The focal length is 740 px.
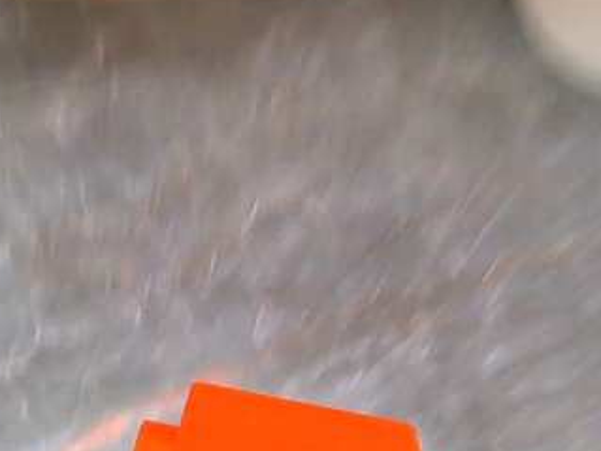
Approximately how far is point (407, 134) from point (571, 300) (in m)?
0.076

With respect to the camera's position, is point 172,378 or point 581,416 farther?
point 581,416

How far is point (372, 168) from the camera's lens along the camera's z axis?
216mm

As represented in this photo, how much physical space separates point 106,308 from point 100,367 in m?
0.017

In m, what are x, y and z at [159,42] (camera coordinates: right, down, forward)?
(-0.037, -0.048, 0.198)

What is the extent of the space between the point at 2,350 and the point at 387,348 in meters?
0.110

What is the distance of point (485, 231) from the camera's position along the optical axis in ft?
0.742

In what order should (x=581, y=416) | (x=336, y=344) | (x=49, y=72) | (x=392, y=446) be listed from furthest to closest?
1. (x=581, y=416)
2. (x=336, y=344)
3. (x=49, y=72)
4. (x=392, y=446)

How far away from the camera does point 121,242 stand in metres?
0.200

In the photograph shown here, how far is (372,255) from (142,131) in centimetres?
7.4

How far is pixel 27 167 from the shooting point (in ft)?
0.630

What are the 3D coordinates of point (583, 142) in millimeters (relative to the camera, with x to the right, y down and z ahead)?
(86, -25, 232)

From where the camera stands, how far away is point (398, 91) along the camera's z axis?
21.5 centimetres

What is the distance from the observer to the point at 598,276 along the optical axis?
237 mm

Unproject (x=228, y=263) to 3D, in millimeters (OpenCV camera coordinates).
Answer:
(-20, 11, 208)

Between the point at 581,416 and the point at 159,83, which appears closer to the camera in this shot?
the point at 159,83

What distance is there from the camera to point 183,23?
19.9 centimetres

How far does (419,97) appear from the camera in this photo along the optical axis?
0.713 ft

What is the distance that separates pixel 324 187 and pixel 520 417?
3.88 inches

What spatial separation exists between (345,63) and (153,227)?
0.070 metres

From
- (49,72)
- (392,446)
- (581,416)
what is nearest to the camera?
(392,446)

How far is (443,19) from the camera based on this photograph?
217mm
